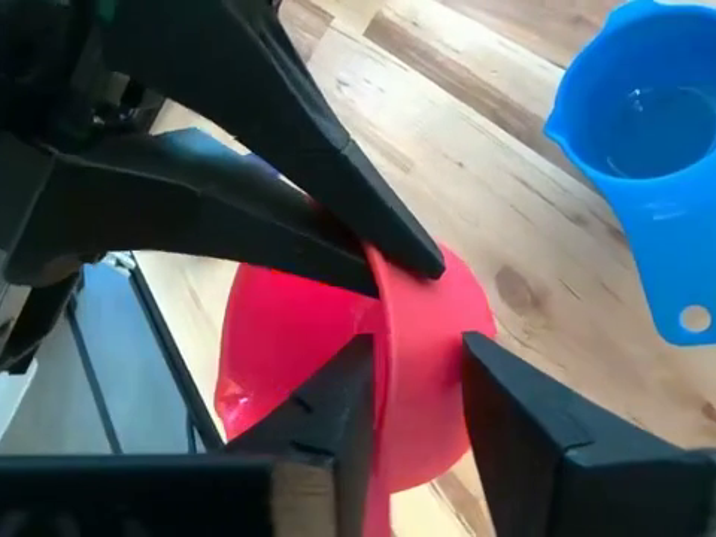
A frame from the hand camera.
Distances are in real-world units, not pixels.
dist the point at (187, 385) to the point at (378, 203) = 38.7 centimeters
farther one between the point at (378, 203) and the point at (187, 385) = the point at (187, 385)
farther from viewpoint the point at (272, 402) vs the point at (706, 361) = the point at (706, 361)
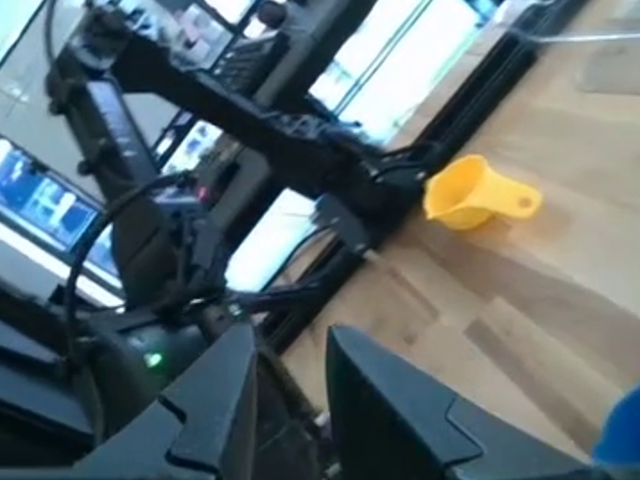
dist the point at (293, 298) to the point at (126, 219) = 36.3 centimeters
farther one between the point at (605, 296) and the point at (9, 20) = the point at (9, 20)
farther from viewpoint the point at (280, 425) vs the point at (293, 298) = the point at (293, 298)
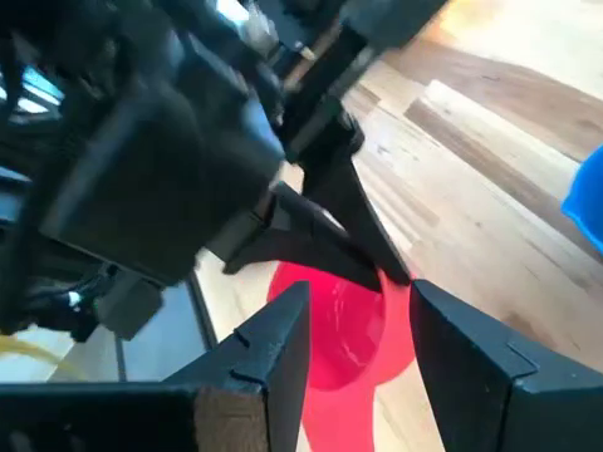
dist the point at (493, 19) to the point at (299, 324) = 38.9 centimeters
farther one between the point at (127, 215) and the point at (459, 217) = the point at (459, 217)
farther from viewpoint the point at (299, 324) vs the point at (400, 303) = the point at (400, 303)
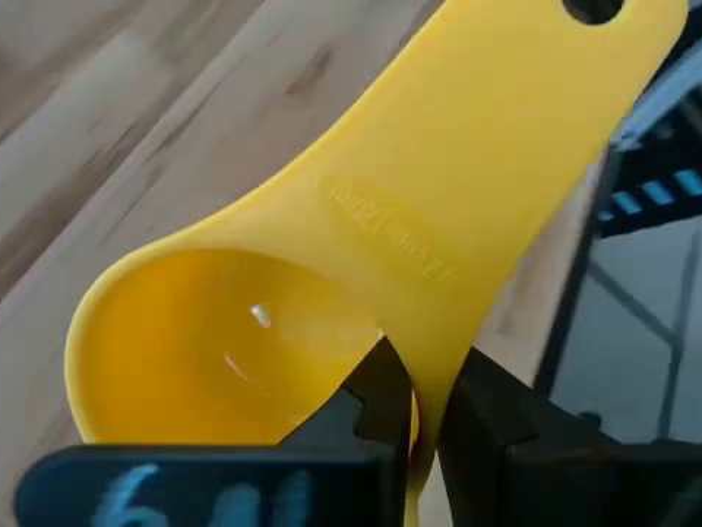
dist the point at (673, 309) to the point at (651, 404) = 45.7 centimeters
farther one between the point at (114, 362) and the point at (660, 255) = the point at (660, 255)
farther from viewpoint the point at (553, 41) vs the point at (111, 90) = the point at (111, 90)
